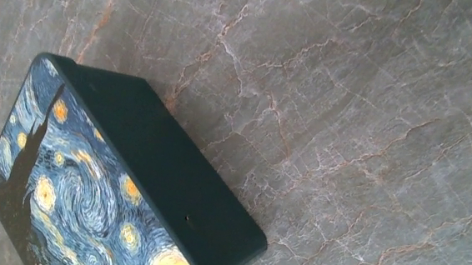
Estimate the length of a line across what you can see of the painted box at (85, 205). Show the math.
True size: about 14.2 cm
Endpoints: (20, 256), (182, 131)
Size in pixels = sqrt((182 - 20)^2 + (256 - 131)^2) = 205 px
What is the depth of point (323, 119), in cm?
19.0
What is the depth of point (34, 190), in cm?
20.8
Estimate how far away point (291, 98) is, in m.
0.20
